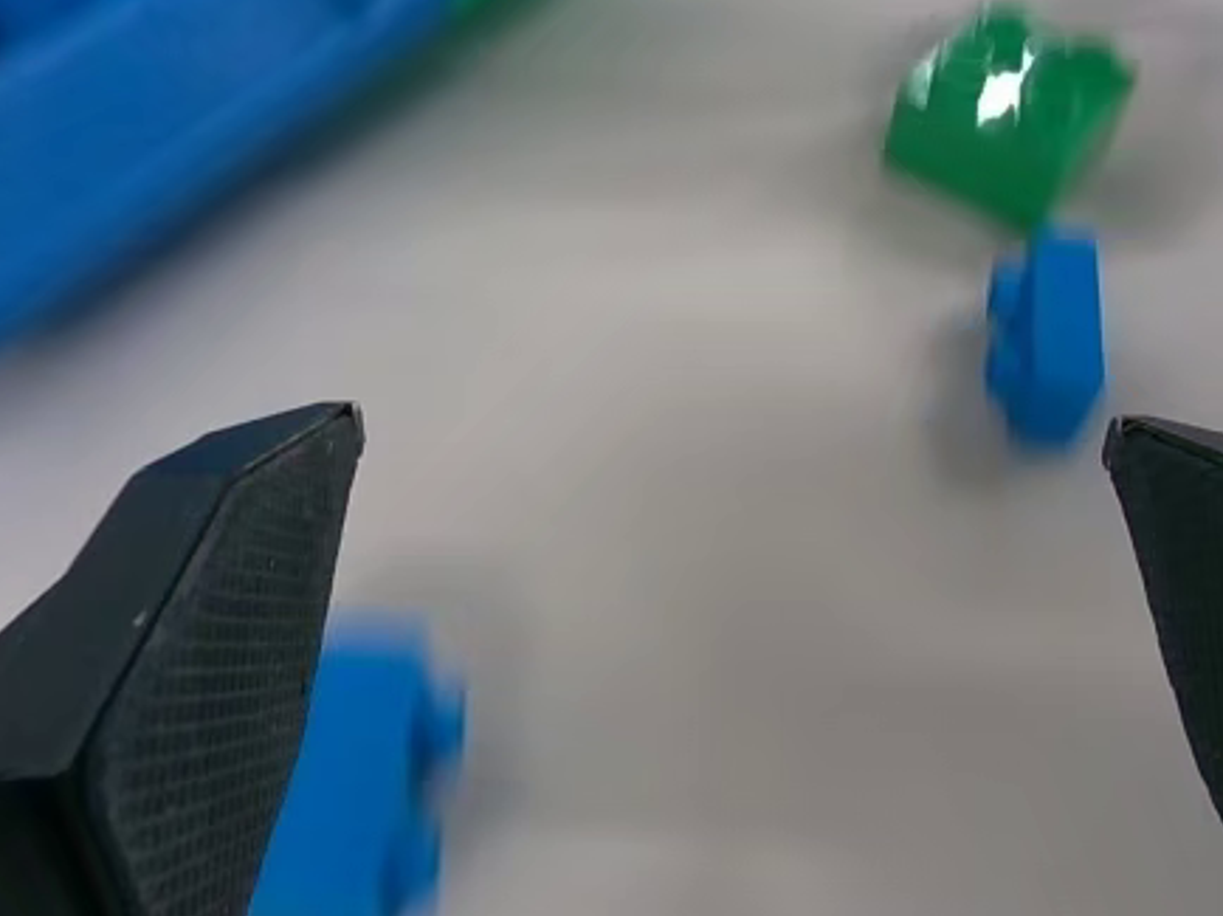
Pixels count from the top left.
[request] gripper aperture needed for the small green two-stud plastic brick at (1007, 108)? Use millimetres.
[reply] approximately 34 mm
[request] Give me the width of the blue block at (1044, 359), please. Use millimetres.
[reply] approximately 16 mm
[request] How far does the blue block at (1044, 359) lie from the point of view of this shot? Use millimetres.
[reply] approximately 160 mm
